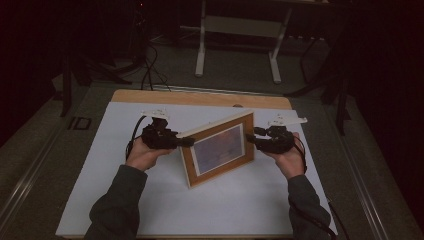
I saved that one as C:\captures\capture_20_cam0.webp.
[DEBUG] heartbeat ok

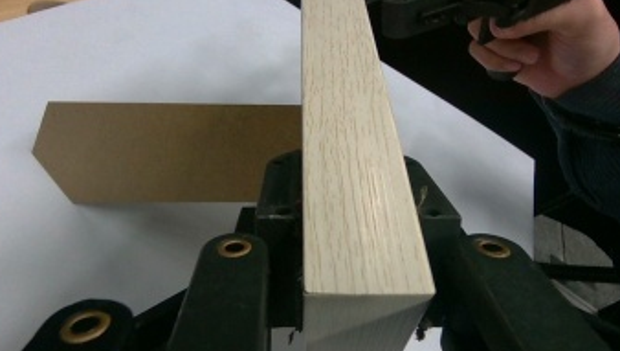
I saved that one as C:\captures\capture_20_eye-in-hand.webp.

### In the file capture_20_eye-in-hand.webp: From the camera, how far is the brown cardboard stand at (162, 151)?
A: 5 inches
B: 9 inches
B

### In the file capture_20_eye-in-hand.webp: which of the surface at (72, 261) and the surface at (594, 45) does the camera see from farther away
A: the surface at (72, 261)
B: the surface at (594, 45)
B

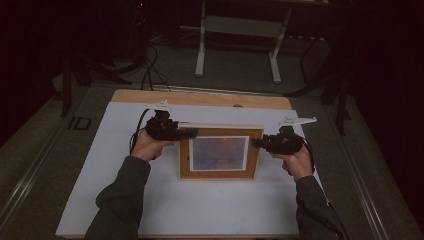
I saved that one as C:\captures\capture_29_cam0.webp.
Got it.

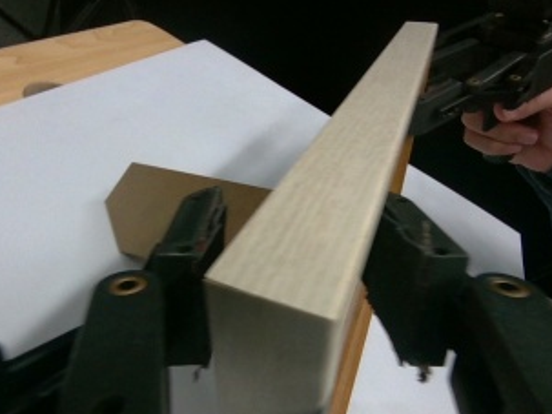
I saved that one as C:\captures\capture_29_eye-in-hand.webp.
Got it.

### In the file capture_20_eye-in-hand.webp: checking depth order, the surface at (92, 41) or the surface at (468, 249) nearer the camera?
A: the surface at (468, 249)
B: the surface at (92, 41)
A

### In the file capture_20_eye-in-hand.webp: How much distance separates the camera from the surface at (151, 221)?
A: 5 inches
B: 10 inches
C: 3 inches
B

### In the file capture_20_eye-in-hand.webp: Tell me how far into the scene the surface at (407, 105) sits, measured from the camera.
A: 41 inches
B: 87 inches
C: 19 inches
C

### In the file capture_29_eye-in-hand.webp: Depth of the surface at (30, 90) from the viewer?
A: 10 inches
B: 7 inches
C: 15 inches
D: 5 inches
C

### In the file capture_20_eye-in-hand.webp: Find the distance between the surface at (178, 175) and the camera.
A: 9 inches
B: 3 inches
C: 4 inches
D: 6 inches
A

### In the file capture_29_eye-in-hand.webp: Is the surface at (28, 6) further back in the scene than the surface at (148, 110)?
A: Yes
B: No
A

